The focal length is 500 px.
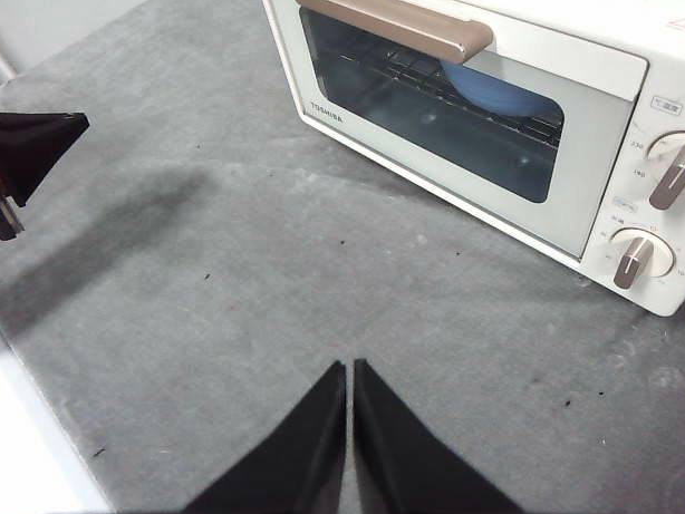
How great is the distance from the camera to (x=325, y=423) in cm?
9.0

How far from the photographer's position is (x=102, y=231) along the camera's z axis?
49.6 cm

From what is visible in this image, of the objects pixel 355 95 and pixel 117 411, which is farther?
pixel 355 95

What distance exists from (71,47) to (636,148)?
2.434 feet

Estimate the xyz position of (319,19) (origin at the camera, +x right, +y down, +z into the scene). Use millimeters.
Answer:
(-18, -185, 393)

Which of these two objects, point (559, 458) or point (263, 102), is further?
point (263, 102)

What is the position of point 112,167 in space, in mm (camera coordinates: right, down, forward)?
(-248, -96, 547)

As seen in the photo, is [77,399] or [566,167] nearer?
[566,167]

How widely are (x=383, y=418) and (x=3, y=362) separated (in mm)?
448

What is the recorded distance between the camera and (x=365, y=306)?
1.317 feet

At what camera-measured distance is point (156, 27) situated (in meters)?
0.707

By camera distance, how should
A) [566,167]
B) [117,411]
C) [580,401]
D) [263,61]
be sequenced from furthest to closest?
[263,61] > [117,411] > [580,401] > [566,167]

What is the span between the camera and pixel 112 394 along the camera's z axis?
0.393 meters

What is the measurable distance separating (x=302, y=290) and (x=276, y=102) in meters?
0.255

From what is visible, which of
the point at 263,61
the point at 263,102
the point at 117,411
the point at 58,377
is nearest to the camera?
the point at 117,411

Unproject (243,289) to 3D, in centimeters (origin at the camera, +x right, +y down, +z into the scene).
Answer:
(-8.4, 2.8, 42.9)

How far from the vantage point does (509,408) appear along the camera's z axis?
1.112ft

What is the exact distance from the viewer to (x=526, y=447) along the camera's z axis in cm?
32.3

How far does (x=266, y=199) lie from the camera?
1.593 feet

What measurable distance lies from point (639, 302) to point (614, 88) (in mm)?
159

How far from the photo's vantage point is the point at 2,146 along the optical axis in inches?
14.49

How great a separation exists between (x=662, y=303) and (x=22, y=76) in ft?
2.594

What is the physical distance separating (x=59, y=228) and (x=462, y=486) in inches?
20.97
